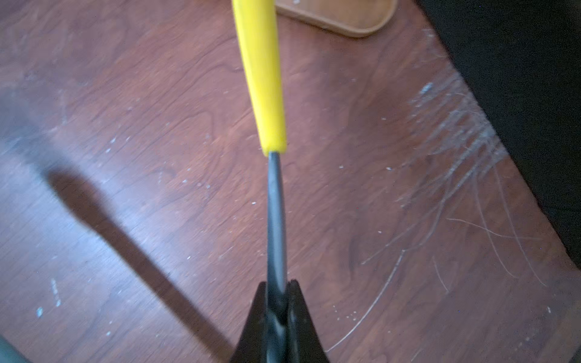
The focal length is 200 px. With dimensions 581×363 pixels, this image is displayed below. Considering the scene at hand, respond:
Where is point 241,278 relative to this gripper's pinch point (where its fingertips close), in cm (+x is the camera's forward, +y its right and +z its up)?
(6.9, -3.3, -2.5)

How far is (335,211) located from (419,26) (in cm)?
17.4

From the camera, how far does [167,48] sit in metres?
0.149

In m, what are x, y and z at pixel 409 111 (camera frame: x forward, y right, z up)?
(0.185, 0.117, 0.057)

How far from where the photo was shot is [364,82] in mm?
177

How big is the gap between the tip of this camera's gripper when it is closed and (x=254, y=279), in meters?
0.079

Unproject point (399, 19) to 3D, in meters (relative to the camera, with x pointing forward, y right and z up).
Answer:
(0.181, 0.106, 0.131)

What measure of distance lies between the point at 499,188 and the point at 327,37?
0.221 m

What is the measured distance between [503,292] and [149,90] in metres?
0.375

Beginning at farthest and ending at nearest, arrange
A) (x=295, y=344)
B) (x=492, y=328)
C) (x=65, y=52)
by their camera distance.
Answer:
1. (x=492, y=328)
2. (x=65, y=52)
3. (x=295, y=344)

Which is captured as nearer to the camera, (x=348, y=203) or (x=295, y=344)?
(x=295, y=344)

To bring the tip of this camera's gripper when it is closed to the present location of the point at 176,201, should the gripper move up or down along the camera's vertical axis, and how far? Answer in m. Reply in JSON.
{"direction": "up", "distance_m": 0.035}

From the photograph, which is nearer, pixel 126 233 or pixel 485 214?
pixel 126 233

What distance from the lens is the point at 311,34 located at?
16.7 centimetres

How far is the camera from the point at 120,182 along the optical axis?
5.77 inches

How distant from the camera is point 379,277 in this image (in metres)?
0.186

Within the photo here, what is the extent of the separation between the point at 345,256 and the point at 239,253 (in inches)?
3.61

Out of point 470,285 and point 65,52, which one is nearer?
point 65,52

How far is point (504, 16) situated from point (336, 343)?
27.5 cm

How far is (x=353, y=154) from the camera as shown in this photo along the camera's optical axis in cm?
17.7

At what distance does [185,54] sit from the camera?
0.151 metres

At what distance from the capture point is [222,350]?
0.536 feet

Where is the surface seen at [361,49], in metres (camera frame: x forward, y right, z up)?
(0.175, 0.069, 0.103)

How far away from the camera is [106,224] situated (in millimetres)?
146

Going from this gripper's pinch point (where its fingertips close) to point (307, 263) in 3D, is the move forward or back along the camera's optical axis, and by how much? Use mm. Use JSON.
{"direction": "forward", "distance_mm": 78}

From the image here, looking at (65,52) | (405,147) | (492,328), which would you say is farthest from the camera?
(492,328)

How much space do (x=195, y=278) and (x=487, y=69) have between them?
297mm
